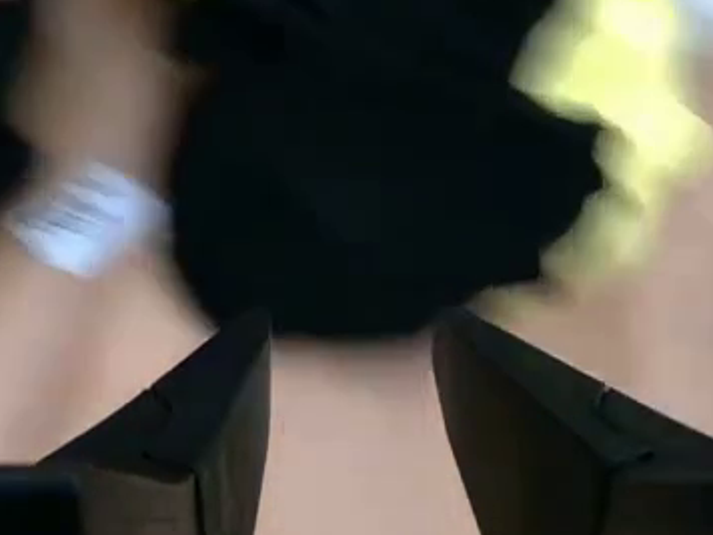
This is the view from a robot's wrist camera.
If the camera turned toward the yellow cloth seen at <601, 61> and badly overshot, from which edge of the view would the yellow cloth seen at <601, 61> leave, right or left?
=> left
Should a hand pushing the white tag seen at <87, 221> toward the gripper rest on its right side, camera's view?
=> no
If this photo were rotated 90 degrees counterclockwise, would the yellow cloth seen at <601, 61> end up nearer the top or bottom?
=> top
